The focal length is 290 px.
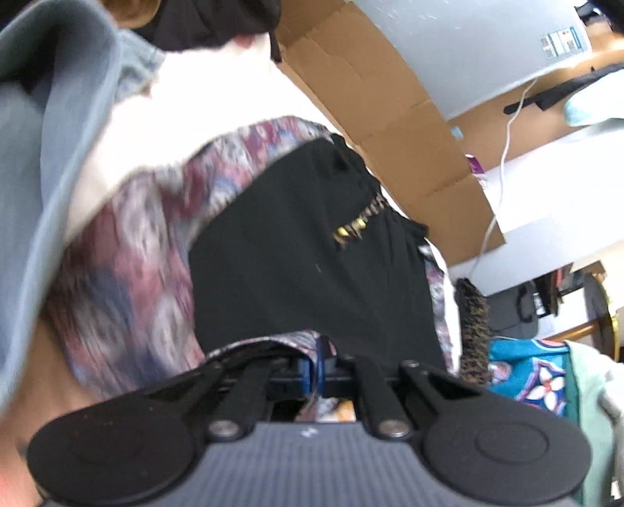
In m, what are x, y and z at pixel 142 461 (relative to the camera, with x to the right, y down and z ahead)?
(-0.036, 0.040, 0.044)

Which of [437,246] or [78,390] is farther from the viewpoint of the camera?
[437,246]

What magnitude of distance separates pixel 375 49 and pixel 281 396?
0.680 metres

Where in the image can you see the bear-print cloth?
[129, 281]

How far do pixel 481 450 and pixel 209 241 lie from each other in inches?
8.20

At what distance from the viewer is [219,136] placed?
24.5cm

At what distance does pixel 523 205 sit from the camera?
654 mm

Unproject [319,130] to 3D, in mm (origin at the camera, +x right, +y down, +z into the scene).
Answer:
(14, -199, 361)

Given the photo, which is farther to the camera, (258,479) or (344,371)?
(344,371)

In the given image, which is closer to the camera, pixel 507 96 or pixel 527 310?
pixel 507 96

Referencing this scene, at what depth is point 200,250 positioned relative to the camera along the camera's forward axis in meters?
0.198

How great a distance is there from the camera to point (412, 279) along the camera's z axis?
1.598ft

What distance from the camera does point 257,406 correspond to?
69 millimetres

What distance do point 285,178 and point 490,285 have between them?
0.810m

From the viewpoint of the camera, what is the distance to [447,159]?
59.7 centimetres

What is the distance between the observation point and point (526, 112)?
631 millimetres

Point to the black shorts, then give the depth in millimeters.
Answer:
(312, 265), 294 millimeters

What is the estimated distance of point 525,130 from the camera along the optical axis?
0.684 metres

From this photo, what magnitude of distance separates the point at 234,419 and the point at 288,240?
22.5 centimetres
